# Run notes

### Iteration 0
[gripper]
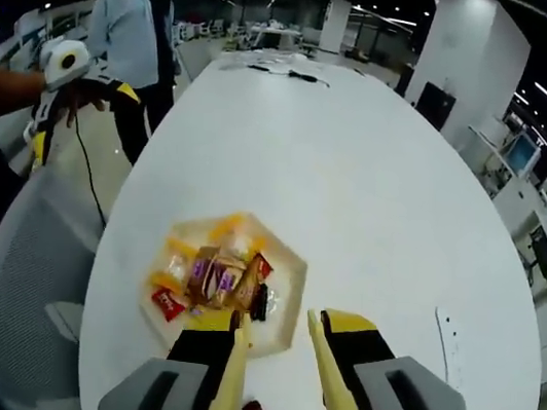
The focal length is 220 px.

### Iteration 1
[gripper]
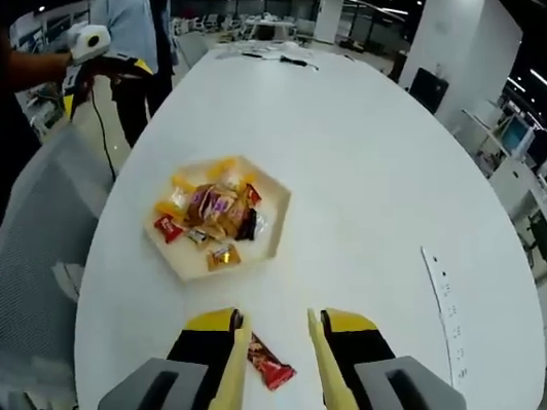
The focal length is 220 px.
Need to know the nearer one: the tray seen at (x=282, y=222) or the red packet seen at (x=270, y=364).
The red packet.
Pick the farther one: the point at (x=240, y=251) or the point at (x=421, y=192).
The point at (x=421, y=192).
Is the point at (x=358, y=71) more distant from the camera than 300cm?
Nope.
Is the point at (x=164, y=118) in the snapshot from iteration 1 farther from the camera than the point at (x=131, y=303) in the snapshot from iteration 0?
Yep.
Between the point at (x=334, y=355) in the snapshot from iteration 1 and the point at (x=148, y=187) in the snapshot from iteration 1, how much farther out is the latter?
28.5cm.
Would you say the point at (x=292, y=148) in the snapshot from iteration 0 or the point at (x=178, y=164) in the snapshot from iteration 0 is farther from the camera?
The point at (x=292, y=148) in the snapshot from iteration 0.
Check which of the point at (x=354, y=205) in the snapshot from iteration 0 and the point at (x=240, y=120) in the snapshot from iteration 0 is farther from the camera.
The point at (x=240, y=120) in the snapshot from iteration 0.
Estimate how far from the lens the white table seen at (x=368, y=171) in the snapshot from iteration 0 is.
48.8cm.
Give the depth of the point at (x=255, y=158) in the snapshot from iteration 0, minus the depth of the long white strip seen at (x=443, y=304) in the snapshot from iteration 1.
19.9cm.
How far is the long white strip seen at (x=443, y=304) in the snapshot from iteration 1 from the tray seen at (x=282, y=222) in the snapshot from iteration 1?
31.5cm.
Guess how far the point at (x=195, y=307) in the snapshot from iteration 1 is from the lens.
23.8cm.
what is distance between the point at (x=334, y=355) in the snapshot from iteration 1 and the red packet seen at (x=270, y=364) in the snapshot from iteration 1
17.9cm.
